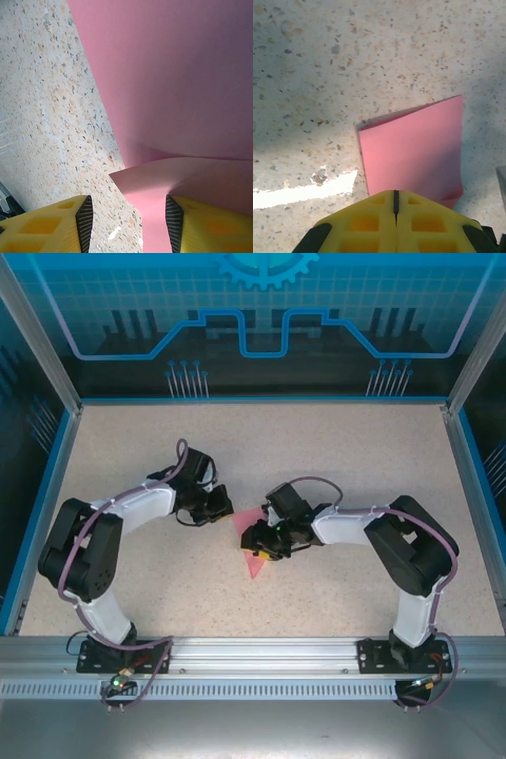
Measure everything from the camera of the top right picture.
the sheet at 412,147 z-depth: 15.4 cm.
the sheet at 412,147 L/R: Right.
